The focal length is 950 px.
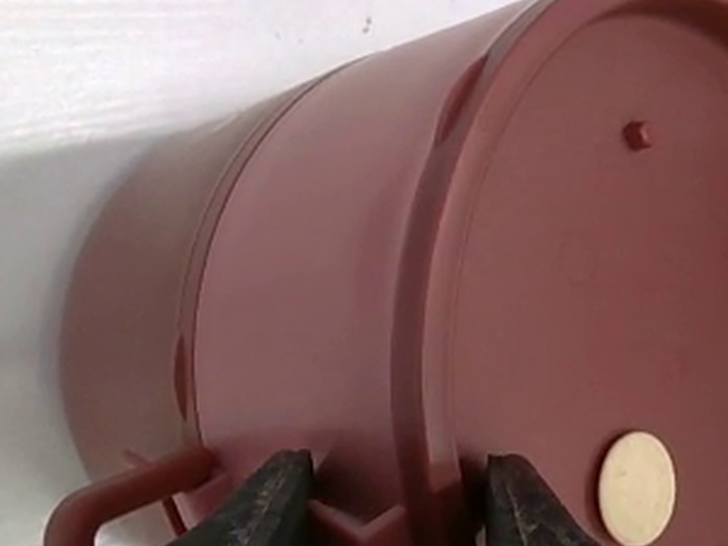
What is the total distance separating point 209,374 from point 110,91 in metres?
0.133

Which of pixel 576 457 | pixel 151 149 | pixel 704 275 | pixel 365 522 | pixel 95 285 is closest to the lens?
pixel 365 522

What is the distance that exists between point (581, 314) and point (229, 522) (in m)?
0.074

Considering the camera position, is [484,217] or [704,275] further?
[704,275]

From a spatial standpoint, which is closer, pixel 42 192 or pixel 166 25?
pixel 42 192

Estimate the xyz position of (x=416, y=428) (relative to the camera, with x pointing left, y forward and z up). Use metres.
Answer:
(-0.007, 0.122, -0.020)

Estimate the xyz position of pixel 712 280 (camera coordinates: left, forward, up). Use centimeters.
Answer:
(-6.8, 18.0, -0.1)

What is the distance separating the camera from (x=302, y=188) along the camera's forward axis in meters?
0.155

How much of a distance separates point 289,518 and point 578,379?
61 millimetres

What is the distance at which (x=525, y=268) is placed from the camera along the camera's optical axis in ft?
0.486

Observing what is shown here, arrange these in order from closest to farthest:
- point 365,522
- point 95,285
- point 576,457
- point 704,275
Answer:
point 365,522 → point 576,457 → point 704,275 → point 95,285

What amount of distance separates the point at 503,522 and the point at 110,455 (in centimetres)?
14.7

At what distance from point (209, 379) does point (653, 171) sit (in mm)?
87

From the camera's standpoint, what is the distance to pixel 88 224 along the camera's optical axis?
26.8 cm

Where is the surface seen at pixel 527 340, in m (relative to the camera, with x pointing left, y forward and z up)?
(-0.026, 0.149, -0.011)

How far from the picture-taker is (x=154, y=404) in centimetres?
19.5

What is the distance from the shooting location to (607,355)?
16.1 centimetres

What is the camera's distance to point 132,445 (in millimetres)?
214

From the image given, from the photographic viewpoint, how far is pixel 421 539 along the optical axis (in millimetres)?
123

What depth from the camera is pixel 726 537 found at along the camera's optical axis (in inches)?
7.23

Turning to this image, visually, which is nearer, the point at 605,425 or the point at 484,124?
the point at 484,124

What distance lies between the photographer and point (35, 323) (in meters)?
0.258
